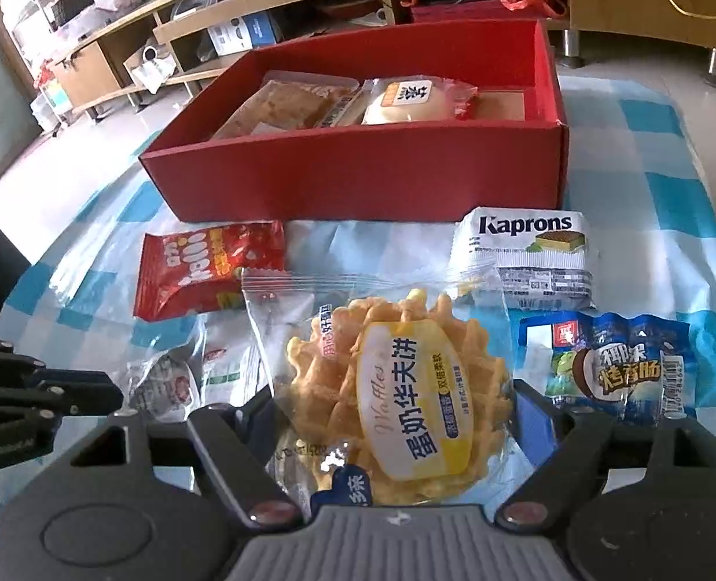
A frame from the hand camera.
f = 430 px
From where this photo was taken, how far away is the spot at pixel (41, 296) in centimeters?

That's 33.2 cm.

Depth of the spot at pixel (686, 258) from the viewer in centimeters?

About 19.0 cm from the camera.

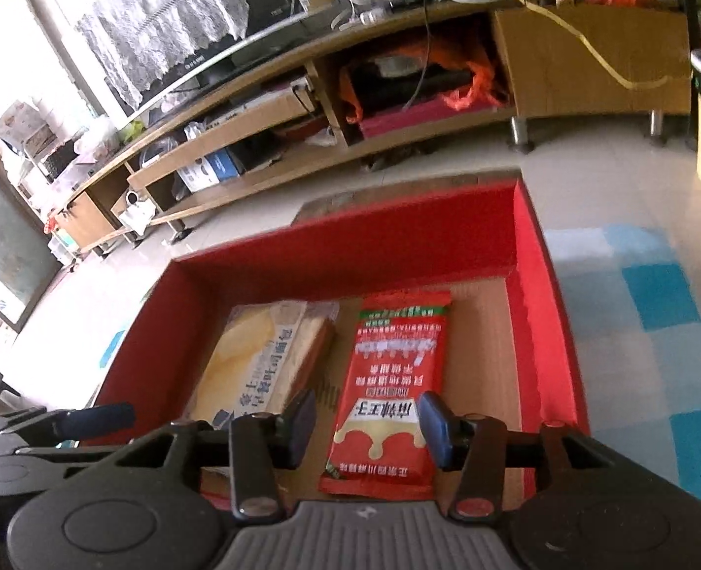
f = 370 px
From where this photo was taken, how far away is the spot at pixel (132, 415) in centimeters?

That's 20.4 cm.

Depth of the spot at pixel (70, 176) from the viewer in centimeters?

About 111.2 cm from the camera.

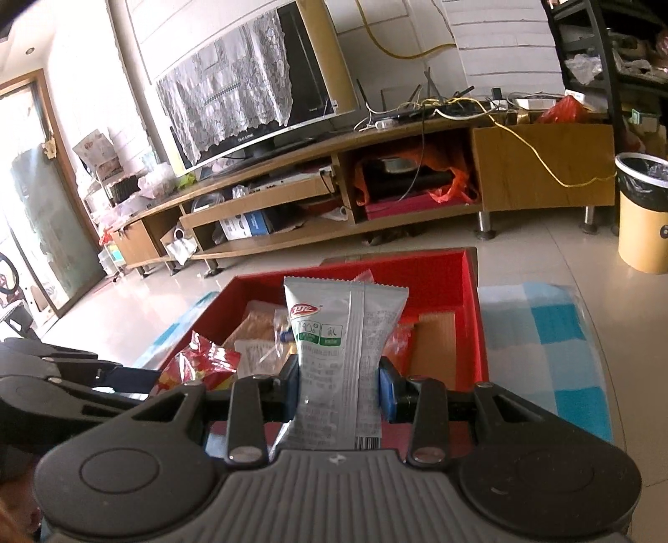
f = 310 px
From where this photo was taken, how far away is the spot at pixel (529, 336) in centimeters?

That's 25.3 cm.

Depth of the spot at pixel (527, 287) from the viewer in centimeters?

About 30.8 cm from the camera.

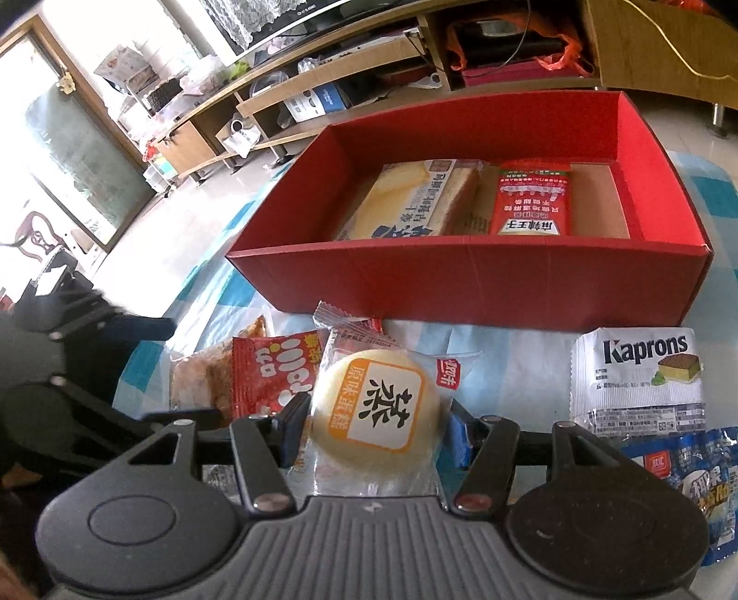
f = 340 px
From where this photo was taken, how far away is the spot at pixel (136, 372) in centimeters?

That's 31.7 cm.

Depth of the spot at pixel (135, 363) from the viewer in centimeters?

About 32.4 cm from the camera.

